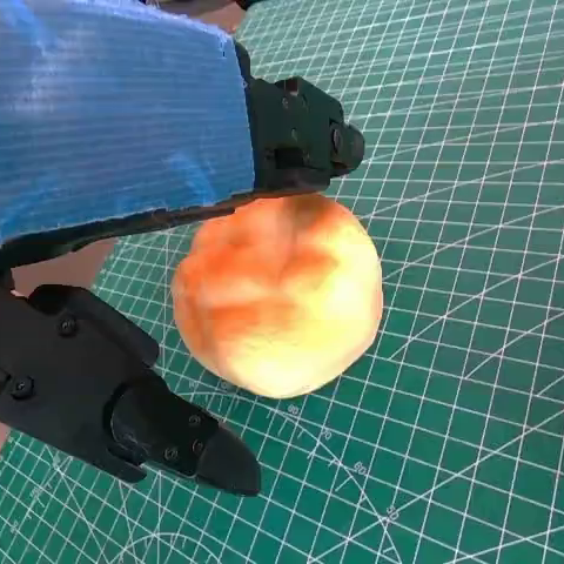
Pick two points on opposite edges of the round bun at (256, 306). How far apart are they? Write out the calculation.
Actual span ≈ 7.5 cm
Edges: (182, 339), (377, 255)
Span in pixels = √((377 − 182)² + (339 − 255)²) = 212 px
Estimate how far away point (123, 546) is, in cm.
17.3
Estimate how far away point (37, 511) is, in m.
0.201
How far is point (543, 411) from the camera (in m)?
0.132
